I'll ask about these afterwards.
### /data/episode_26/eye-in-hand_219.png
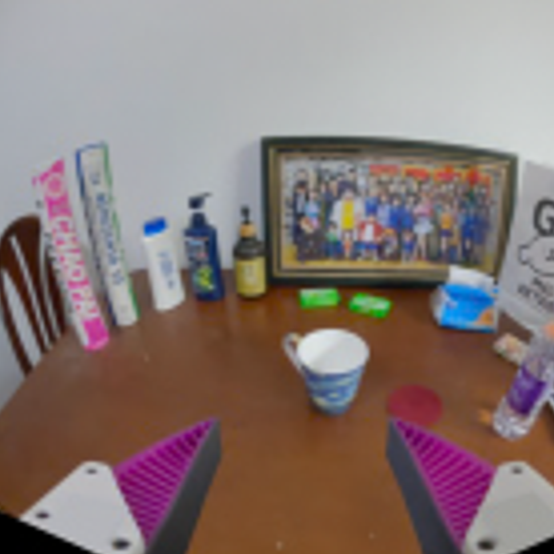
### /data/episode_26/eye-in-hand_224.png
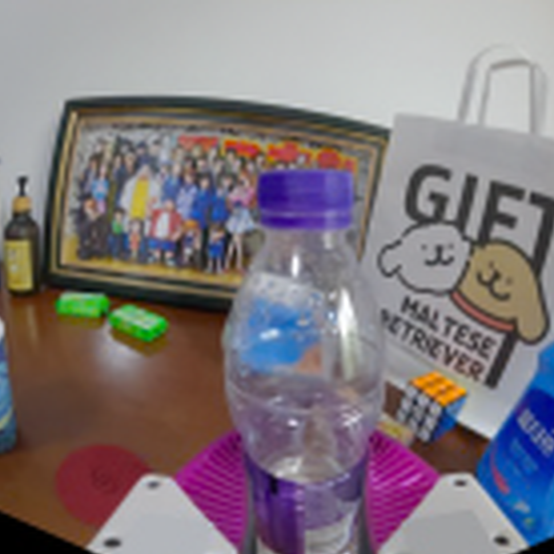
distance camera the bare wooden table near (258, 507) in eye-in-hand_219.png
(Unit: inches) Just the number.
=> 14.2
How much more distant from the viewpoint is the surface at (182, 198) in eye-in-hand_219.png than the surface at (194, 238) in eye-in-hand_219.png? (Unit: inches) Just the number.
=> 5.4
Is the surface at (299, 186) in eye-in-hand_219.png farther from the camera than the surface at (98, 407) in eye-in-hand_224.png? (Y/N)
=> Y
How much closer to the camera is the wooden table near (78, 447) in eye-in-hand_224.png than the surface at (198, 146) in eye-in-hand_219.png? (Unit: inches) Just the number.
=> 21.7
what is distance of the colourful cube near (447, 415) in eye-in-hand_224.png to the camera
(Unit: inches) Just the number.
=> 12.7
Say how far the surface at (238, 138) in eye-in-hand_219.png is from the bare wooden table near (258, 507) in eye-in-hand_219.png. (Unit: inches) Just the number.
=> 29.4
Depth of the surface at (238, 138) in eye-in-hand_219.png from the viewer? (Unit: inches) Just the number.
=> 31.0
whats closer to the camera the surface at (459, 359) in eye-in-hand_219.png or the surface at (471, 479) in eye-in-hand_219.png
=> surface at (471, 479) in eye-in-hand_219.png
